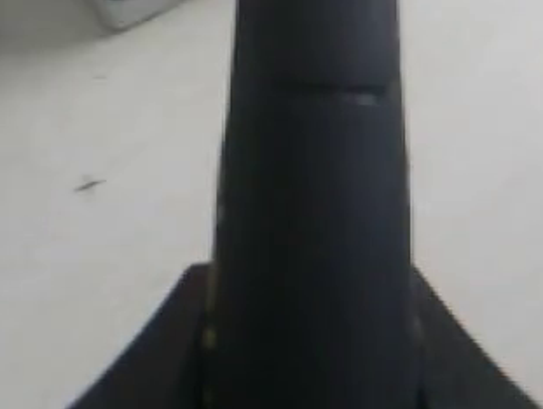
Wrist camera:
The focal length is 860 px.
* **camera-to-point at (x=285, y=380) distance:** 3.1 inches
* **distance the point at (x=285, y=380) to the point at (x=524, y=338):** 10.4 inches
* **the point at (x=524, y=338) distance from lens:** 12.7 inches
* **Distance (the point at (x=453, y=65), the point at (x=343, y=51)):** 10.7 inches
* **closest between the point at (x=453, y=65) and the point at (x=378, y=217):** The point at (x=378, y=217)
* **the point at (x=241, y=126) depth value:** 3.4 inches
